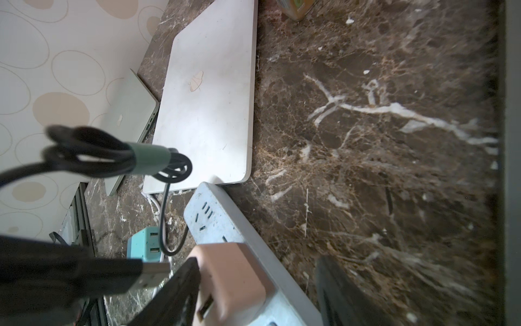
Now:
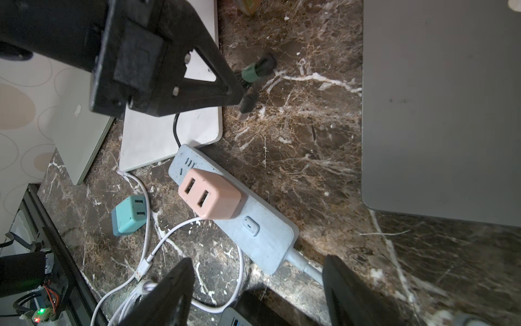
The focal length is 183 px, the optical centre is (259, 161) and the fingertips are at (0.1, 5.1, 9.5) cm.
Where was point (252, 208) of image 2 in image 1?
[281, 313]
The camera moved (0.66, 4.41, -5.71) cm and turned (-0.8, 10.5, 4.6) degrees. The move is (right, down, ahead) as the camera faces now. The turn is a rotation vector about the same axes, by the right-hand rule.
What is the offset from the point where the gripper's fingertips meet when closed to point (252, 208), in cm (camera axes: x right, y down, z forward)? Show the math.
Match in image 1: (281, 313)
Lens distortion: small
Without the rotation = (281, 313) rotated by (0.8, -10.5, -4.6) degrees = (259, 306)
Parallax in y = 306 - 208 = 98 px
Pixels from centre = 306 - 161 = 145 px
Depth = (focal length * move down - pixels from centre * move ahead) / parallax = (183 * 4.41 - 145 * (-5.71)) / 98 = (807.03 - (-827.95)) / 98 = 1634.98 / 98 = 16.7 cm
Right of the camera ≈ -0.6 cm
Down from the camera ≈ 4.0 cm
Offset = (right, down, depth) - fingertips = (-0.6, 4.0, 16.7) - (0.1, 5.1, 9.5) = (-0.7, -1.1, 7.2) cm
Would closing now pinch that exact spot? no
